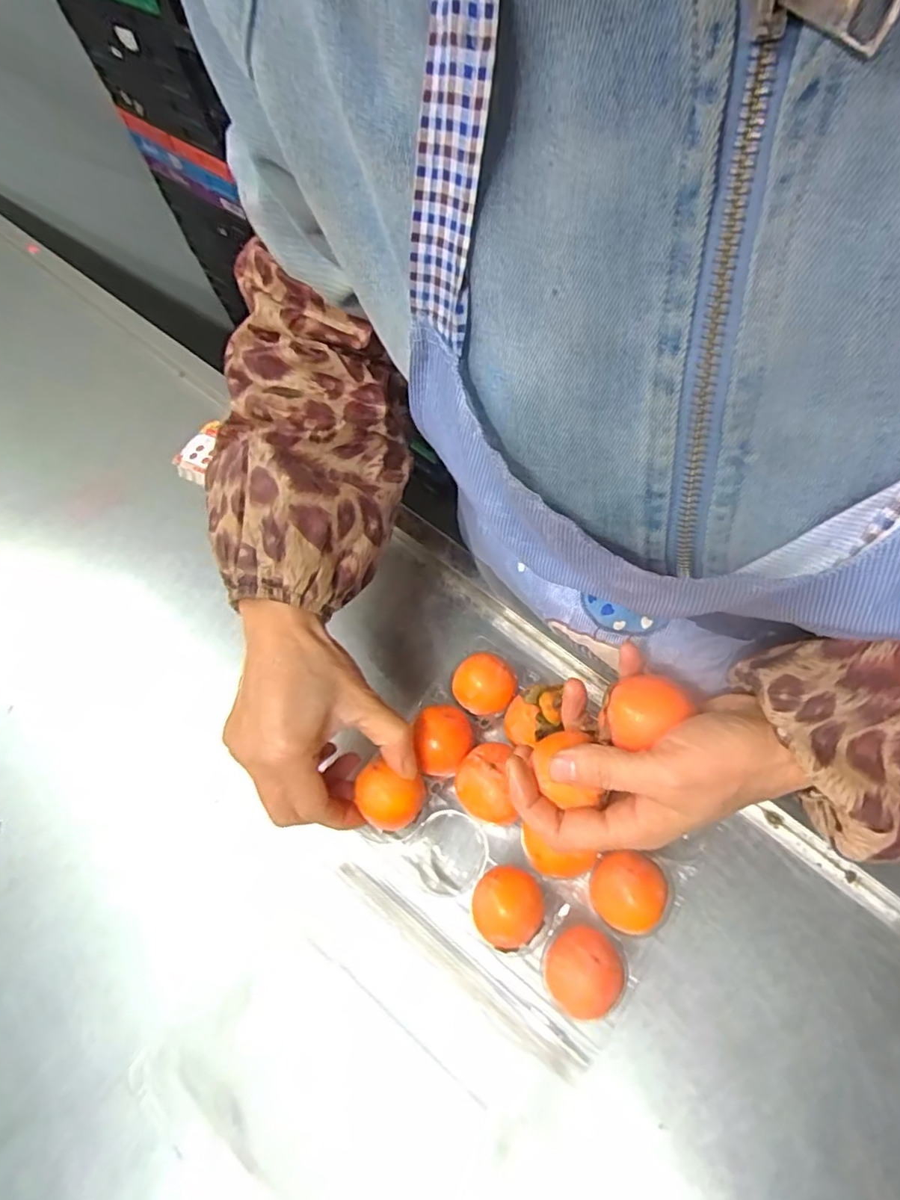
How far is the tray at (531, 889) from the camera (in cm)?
33.7
